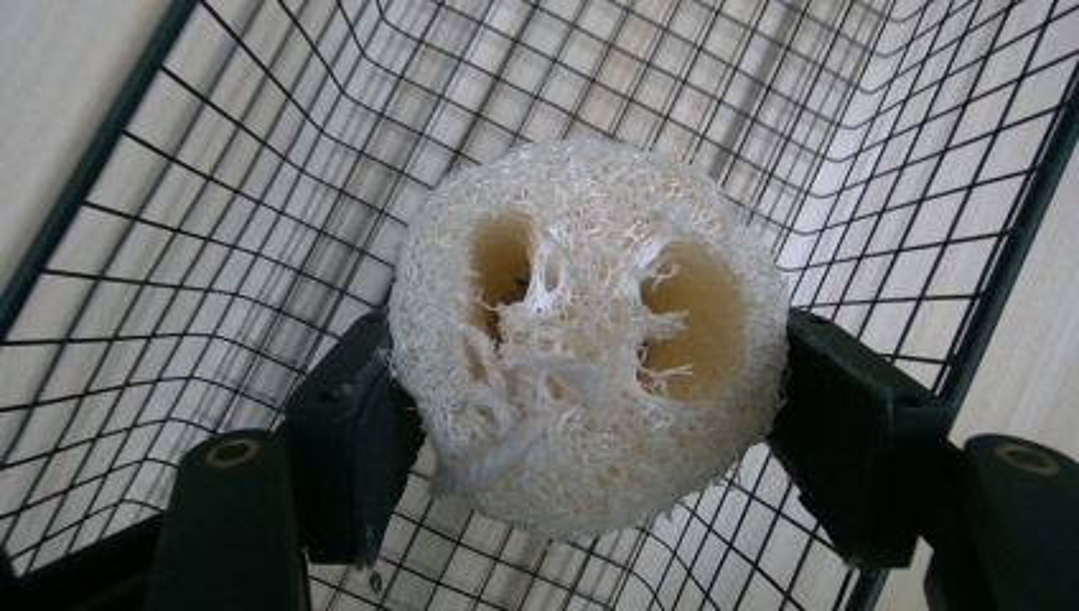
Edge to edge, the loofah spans 5.8 centimetres.
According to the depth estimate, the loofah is 7.9 centimetres from the camera.
